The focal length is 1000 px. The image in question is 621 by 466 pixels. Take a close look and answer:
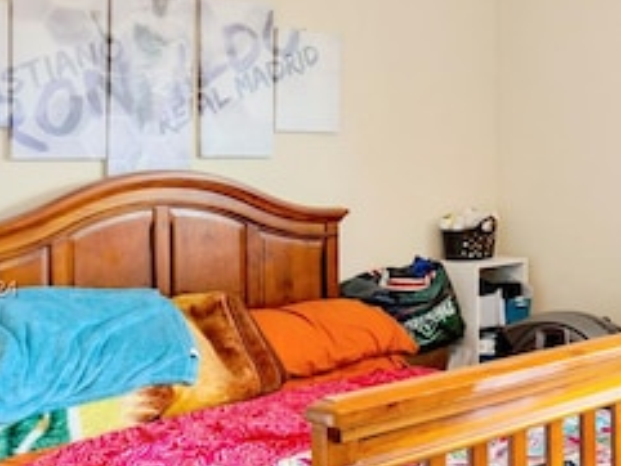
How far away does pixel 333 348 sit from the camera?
3.38 metres

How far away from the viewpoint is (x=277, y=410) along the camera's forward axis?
2.89 m

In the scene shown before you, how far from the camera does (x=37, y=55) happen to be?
3.43 m

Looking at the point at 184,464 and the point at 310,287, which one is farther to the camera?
the point at 310,287

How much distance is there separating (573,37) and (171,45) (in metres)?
1.65

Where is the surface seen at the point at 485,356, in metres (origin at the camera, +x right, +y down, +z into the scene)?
(0.72, 0.51, 4.04)

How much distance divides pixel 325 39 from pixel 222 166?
0.67 meters

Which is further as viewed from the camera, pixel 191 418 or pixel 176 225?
pixel 176 225

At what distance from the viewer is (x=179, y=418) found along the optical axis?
2939mm

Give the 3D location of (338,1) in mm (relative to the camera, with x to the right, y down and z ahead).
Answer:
(125, -917, 4071)

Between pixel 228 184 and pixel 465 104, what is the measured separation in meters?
1.29

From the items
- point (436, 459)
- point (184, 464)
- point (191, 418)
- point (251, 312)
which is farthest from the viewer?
point (251, 312)

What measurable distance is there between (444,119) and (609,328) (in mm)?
1266

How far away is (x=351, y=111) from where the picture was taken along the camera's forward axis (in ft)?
13.4

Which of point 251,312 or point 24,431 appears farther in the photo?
point 251,312

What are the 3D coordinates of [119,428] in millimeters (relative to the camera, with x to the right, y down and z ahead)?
(-506, 538, 2853)

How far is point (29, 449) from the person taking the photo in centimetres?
276

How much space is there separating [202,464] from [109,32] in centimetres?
171

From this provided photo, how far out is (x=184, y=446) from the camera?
2.56 metres

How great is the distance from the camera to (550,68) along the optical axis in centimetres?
425

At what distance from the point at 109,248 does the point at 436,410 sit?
2.08 meters

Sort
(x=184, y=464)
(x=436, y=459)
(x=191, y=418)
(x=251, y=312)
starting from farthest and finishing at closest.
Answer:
1. (x=251, y=312)
2. (x=191, y=418)
3. (x=184, y=464)
4. (x=436, y=459)

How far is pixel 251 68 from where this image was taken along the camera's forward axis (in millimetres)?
3819
